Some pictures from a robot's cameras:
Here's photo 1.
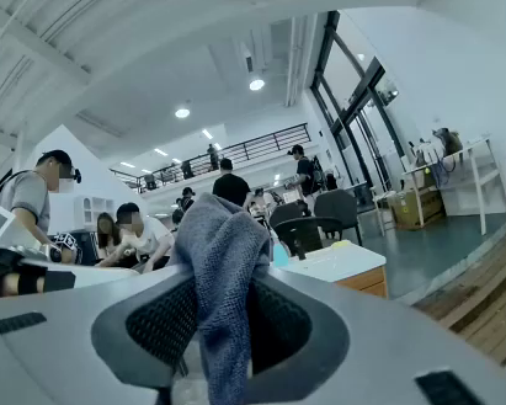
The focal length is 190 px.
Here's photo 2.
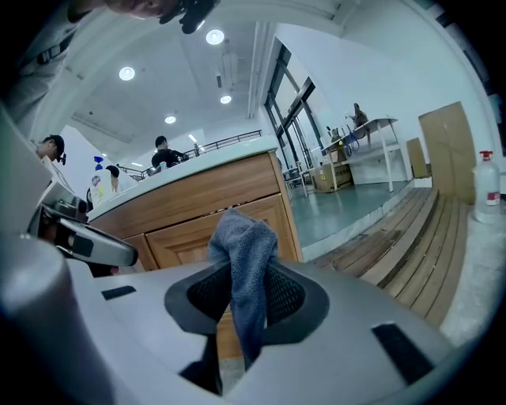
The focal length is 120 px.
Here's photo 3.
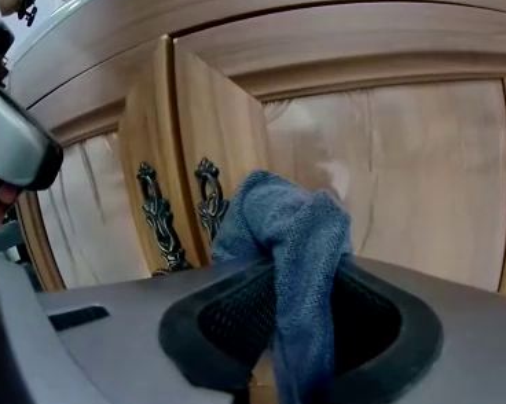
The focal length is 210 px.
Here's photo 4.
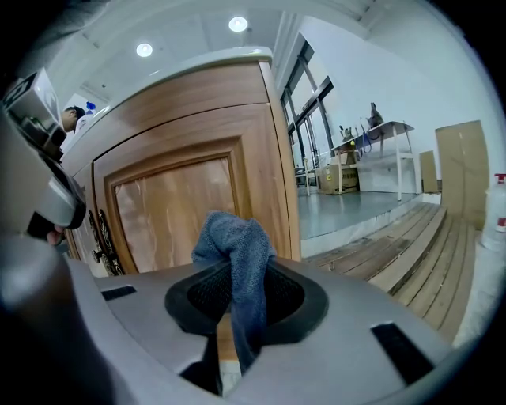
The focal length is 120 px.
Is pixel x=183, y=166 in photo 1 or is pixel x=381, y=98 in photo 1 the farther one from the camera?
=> pixel x=183, y=166 in photo 1
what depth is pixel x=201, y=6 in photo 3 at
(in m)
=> 0.10
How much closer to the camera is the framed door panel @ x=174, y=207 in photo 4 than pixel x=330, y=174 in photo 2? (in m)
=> 1.70
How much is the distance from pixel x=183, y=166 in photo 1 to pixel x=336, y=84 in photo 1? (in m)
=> 5.98
